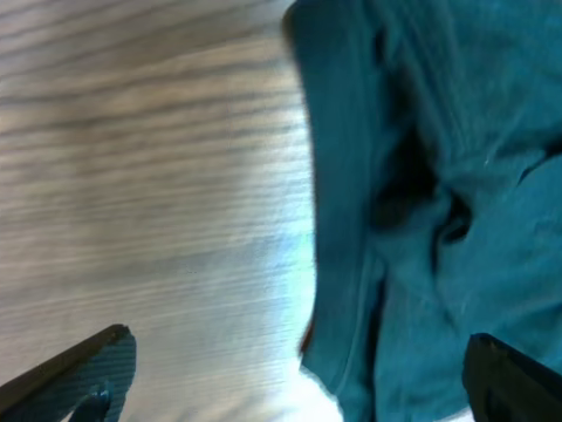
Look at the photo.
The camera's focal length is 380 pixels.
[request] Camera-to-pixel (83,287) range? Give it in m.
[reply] ~0.164m
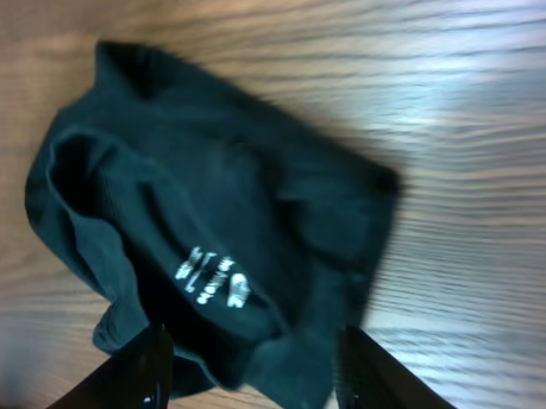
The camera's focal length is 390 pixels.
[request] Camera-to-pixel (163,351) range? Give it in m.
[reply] ~0.090m
